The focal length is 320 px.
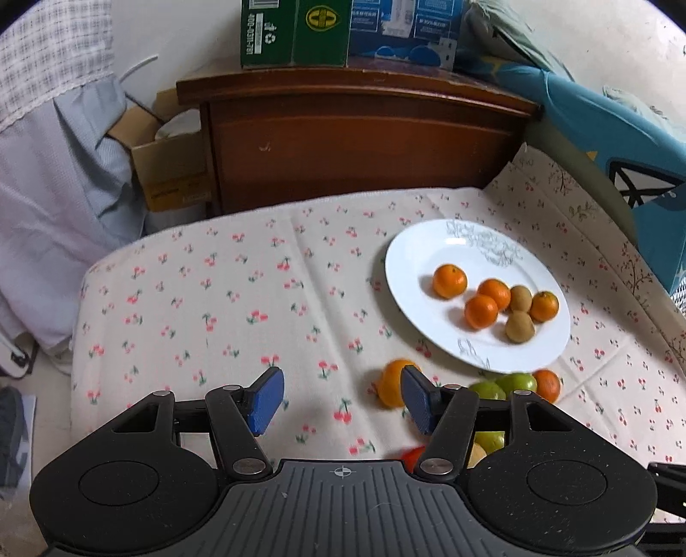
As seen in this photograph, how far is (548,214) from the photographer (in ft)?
1.219

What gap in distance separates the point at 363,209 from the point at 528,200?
0.810ft

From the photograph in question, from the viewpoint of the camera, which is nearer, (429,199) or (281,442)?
(281,442)

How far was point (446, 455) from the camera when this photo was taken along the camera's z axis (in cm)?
6.3

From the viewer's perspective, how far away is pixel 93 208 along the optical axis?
0.371 meters

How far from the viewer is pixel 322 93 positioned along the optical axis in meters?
0.304

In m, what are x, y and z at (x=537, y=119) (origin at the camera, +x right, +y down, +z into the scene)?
(0.293, -0.268, 0.365)

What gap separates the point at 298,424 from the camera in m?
0.202

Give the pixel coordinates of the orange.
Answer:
(392, 383)

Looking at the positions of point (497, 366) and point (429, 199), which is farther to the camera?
point (429, 199)

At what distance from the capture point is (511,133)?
39.4 cm

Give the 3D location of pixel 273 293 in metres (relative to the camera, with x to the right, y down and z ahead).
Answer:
(-0.063, -0.002, 0.278)

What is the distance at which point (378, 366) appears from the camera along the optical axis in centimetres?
23.9

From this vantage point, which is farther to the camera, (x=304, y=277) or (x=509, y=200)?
(x=509, y=200)

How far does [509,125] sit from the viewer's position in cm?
38.1

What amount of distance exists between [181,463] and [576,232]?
46.0cm

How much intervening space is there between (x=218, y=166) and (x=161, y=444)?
35.8 centimetres

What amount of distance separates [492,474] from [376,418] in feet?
0.536
